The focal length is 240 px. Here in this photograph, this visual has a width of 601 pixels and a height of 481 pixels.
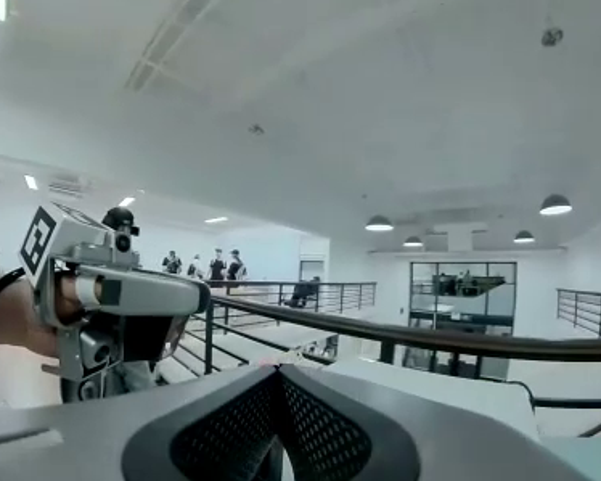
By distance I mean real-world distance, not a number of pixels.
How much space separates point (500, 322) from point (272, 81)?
26.891 ft

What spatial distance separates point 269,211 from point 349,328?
3633 millimetres

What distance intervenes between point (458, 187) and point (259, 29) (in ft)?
18.09

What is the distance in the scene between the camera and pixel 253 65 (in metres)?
2.58

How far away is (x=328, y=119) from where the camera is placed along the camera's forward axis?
366.6 centimetres

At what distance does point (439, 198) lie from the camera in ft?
20.01

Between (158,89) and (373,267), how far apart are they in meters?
6.75

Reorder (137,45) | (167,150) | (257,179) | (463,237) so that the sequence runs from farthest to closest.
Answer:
(463,237), (257,179), (167,150), (137,45)

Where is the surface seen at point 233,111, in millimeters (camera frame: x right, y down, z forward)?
(-1012, -2010, 3454)

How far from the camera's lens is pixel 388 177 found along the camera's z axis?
537.0 cm

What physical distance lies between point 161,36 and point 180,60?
582mm

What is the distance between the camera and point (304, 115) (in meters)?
3.56

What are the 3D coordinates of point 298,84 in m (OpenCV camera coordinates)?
(-0.009, -2.083, 2.947)

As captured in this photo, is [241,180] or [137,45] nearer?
[137,45]

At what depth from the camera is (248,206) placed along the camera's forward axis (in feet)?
13.67

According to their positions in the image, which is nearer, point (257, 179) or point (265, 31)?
point (265, 31)

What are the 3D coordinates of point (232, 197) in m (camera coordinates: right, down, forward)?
(-1.130, -0.730, 3.911)

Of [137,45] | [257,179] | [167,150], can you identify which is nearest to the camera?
[137,45]

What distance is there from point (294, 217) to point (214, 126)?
7.781 feet

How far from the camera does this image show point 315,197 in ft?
17.39

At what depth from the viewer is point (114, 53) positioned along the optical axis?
1.97 m

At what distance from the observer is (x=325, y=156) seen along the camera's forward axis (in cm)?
471.1

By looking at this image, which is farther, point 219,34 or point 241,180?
point 241,180
